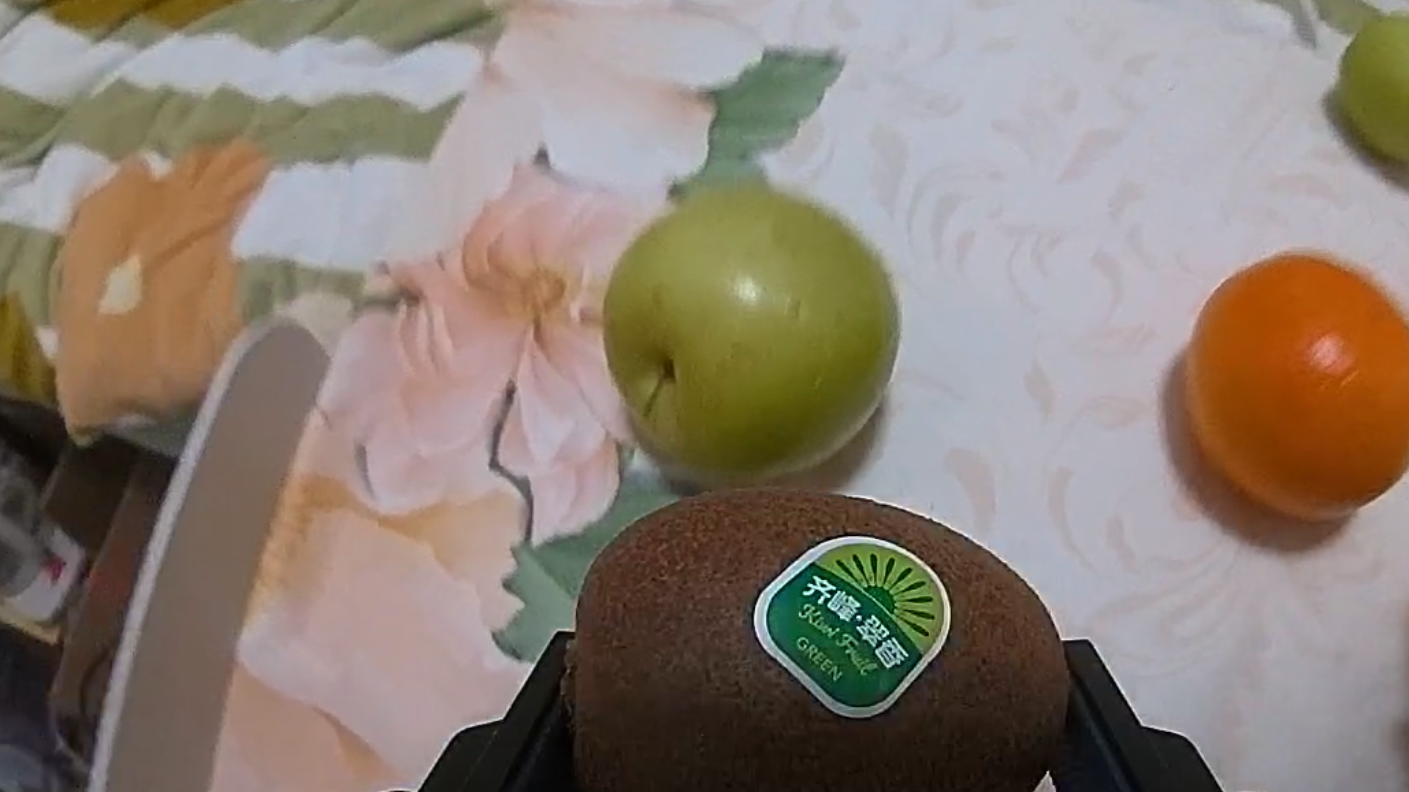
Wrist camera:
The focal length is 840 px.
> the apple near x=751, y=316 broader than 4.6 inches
no
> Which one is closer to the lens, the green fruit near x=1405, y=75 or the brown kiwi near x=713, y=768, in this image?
the brown kiwi
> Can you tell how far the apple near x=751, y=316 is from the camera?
approx. 5.4 inches
